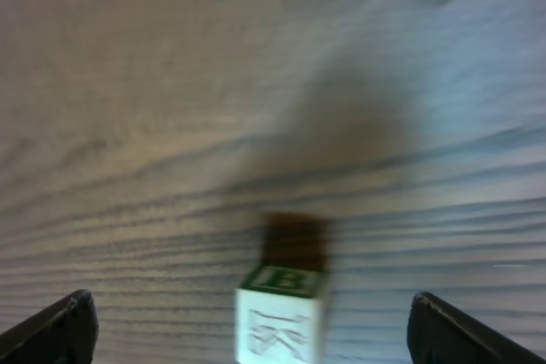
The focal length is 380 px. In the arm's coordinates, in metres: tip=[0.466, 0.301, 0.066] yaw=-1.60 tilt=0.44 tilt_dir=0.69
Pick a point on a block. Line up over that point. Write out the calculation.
Block: at (282, 292)
Going straight down, the gripper lands at: (298, 241)
Gap right in the image ≈ -0.001 m
Gap up in the image ≈ -0.012 m
Image right, in the arm's axes = (cos(yaw), sin(yaw)) = (cos(-1.60), sin(-1.60)) = (-0.029, -1.000)
Image up, in the arm's axes = (-sin(yaw), cos(yaw)) = (1.000, -0.029)
Move = gap right * image right + gap up * image up = -0.001 * (-0.029, -1.000) + (-0.012) * (1.000, -0.029) = (-0.012, 0.001) m
Goal = tip + move = (0.466, 0.301) + (-0.012, 0.001) = (0.454, 0.302) m
Distance to move = sqrt((-0.012)^2 + 0.001^2) = 0.012 m
Lined up already (within 0.02 m)? 0.012 < 0.02, so yes
